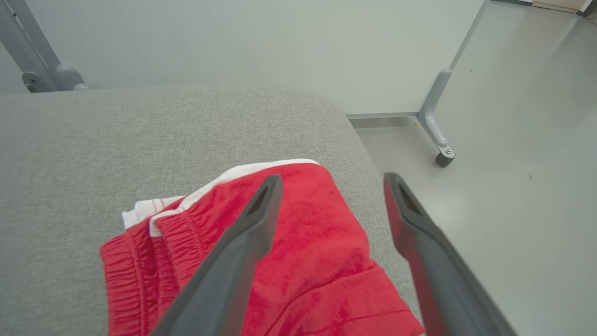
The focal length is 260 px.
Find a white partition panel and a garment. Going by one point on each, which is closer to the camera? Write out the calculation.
White partition panel: at (250, 26), depth ≈ 55.1 cm
Garment: at (302, 276), depth ≈ 15.1 cm
Comparison: 15.1 < 55.1
Answer: garment
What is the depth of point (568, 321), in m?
0.545
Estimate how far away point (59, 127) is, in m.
0.241
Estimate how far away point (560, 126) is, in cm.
104.5
